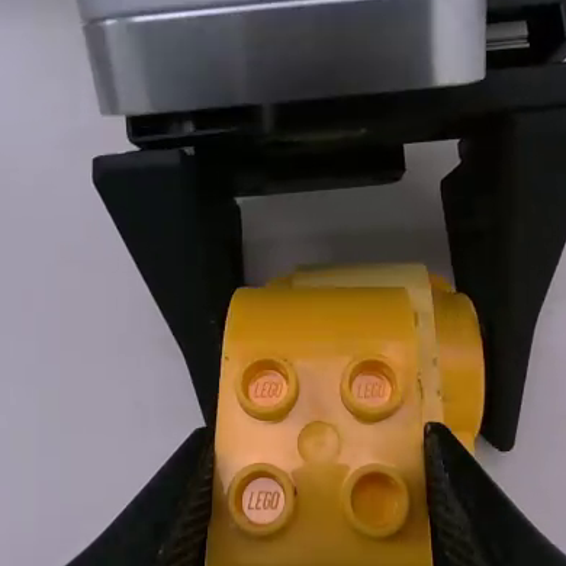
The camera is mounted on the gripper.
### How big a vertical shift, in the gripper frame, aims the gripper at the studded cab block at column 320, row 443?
To line the gripper up with the studded cab block at column 320, row 443 in its own frame, it must move 0.9 centimetres up.

